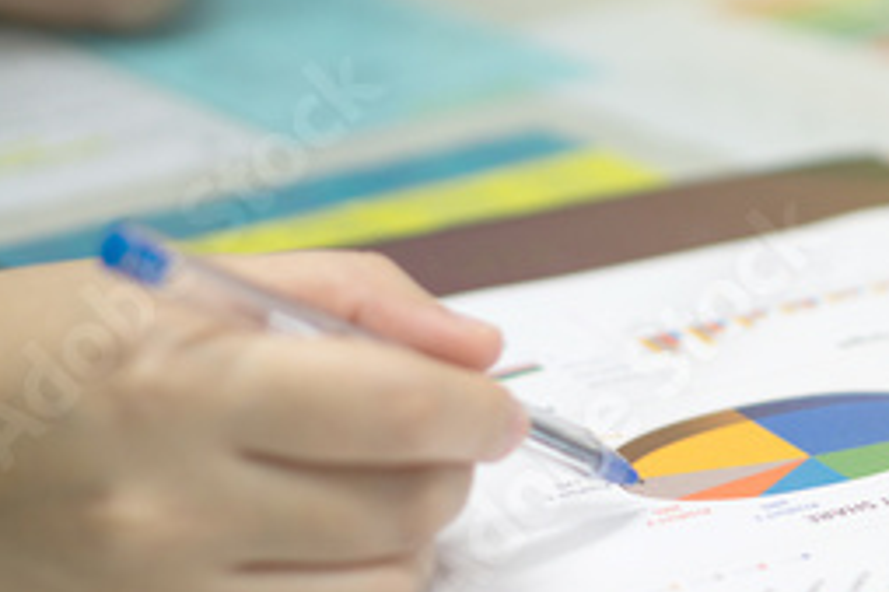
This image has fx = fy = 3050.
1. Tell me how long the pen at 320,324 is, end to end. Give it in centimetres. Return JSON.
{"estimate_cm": 12.1}
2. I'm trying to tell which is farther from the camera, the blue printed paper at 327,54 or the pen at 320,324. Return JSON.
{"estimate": "blue printed paper"}
